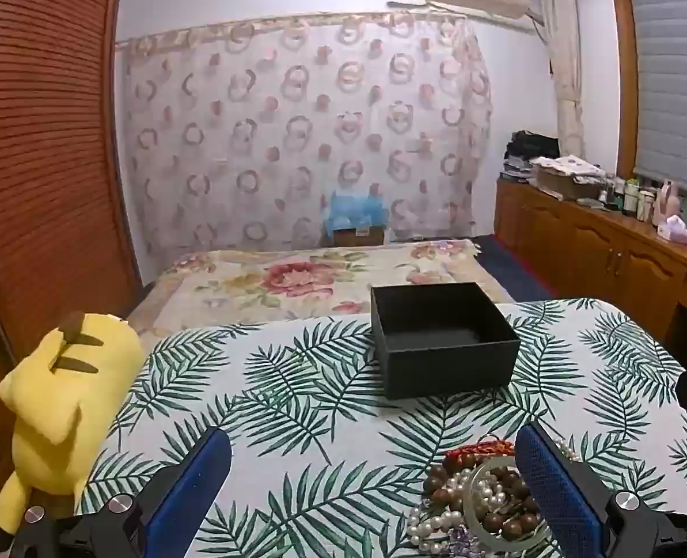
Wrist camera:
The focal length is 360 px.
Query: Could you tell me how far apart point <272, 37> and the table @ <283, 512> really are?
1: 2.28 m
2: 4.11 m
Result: 1
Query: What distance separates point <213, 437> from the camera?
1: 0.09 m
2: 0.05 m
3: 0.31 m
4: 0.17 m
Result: 1
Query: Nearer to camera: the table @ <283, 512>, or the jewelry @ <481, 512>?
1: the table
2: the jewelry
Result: 2
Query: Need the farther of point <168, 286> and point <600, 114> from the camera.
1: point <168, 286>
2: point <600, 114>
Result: 2
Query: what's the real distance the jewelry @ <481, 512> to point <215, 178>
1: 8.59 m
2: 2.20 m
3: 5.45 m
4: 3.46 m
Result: 2
